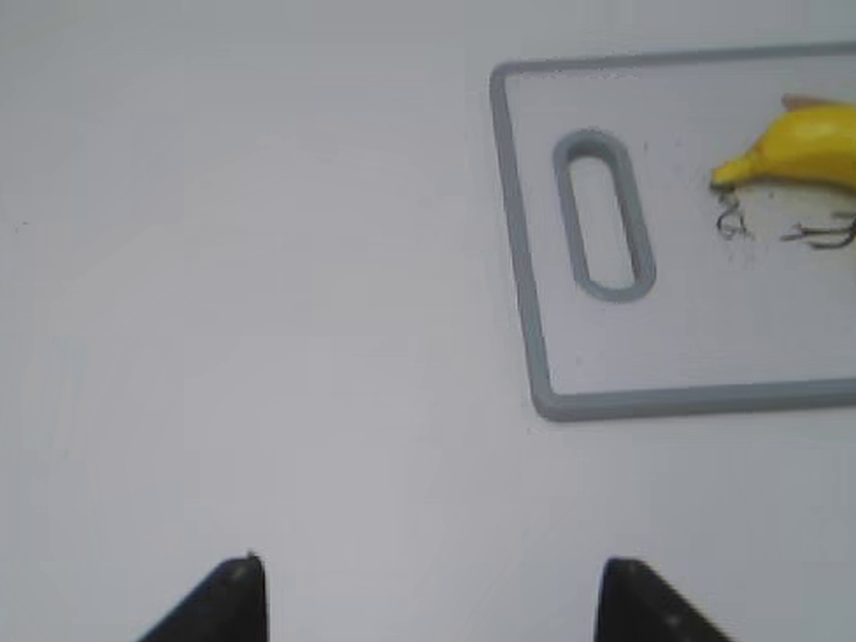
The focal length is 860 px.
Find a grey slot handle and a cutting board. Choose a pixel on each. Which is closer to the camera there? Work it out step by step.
Grey slot handle: at (581, 144), depth ≈ 46.5 cm
Cutting board: at (714, 323), depth ≈ 40.6 cm
Depths: 40.6 < 46.5
Closer to the camera: cutting board
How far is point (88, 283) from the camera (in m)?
0.43
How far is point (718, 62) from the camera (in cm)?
49.5
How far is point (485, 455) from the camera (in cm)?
37.9
